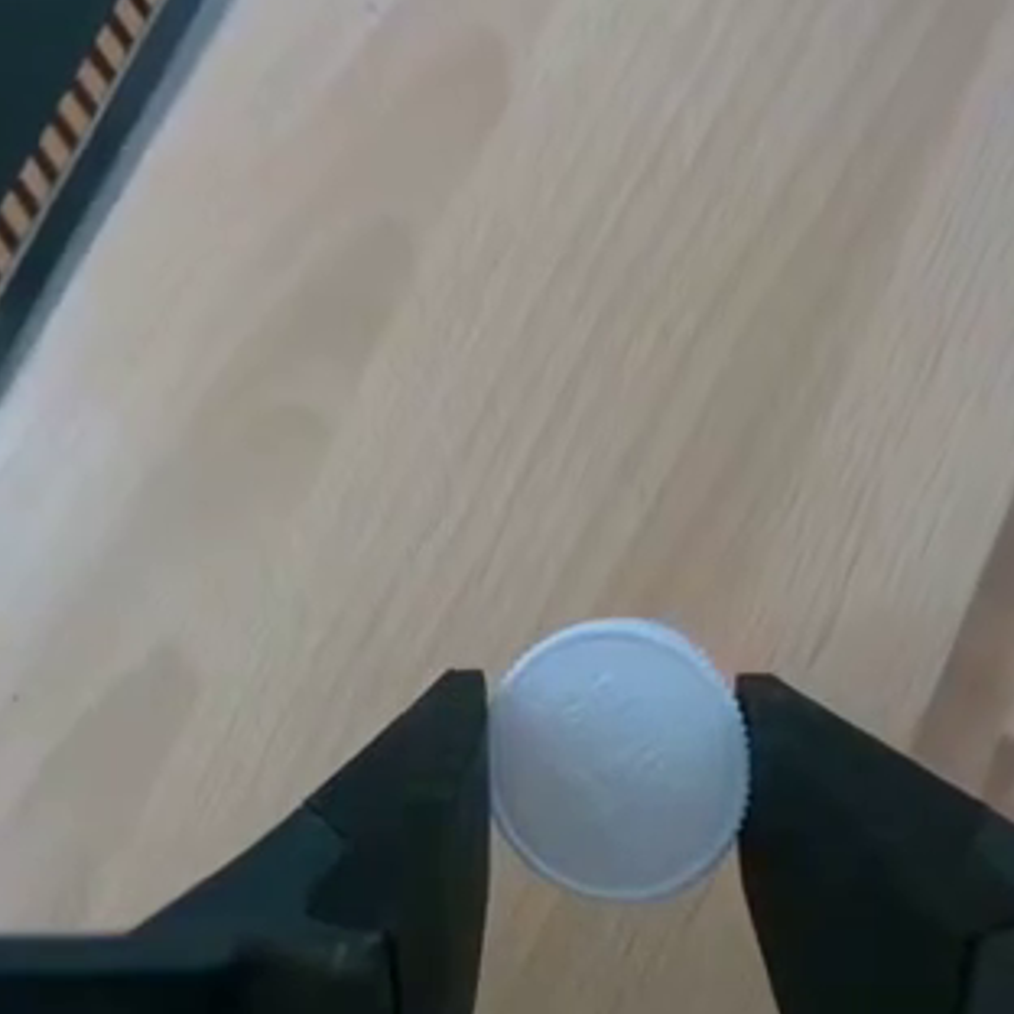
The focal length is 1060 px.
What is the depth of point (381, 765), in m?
0.08
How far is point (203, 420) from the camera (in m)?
0.21
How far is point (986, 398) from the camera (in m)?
0.17
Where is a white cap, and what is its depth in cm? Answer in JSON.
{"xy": [619, 726], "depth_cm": 9.9}
